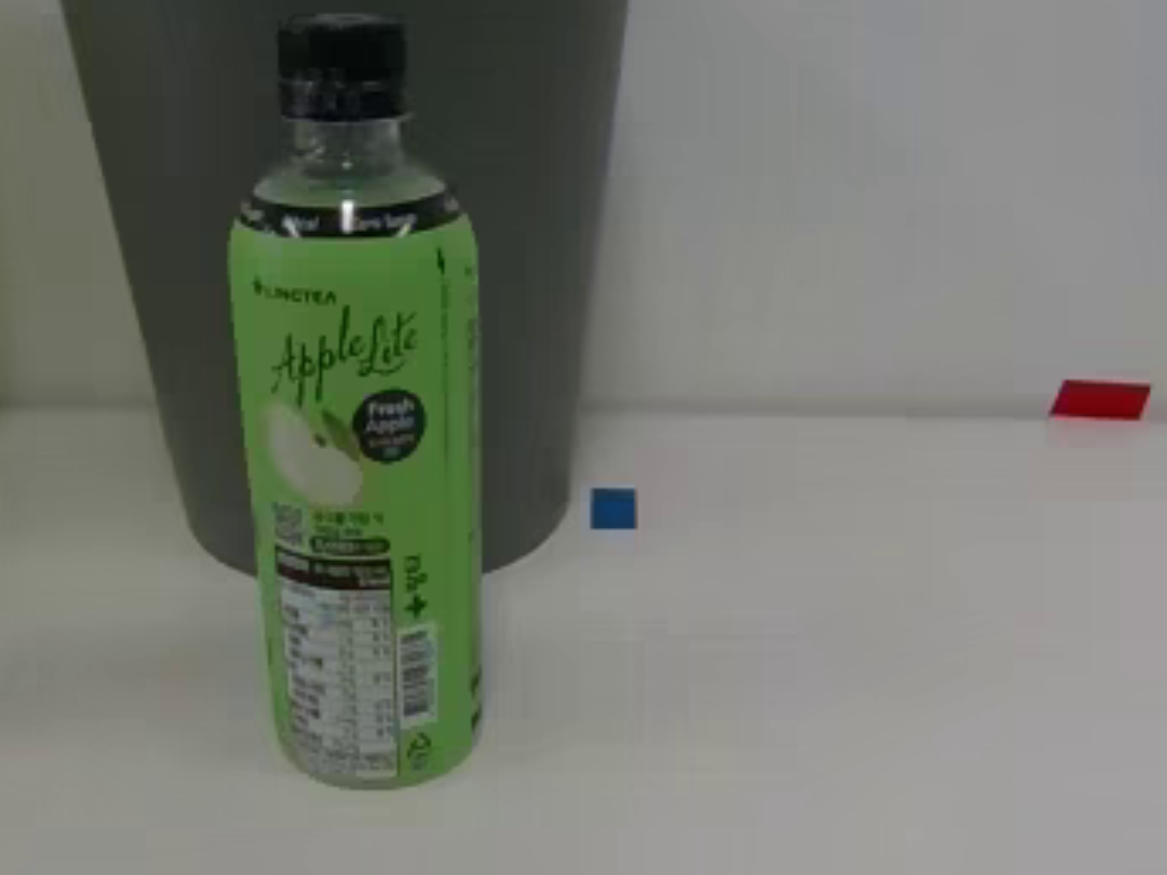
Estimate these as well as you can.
If the camera pans steadily, which direction, right or left, makes the bottle at pixel <354, 296> drop out of view soonest? right
Reading the photo left to right like a line of English text, do you come to the bottle at pixel <354, 296> before or after the photo's centre? before
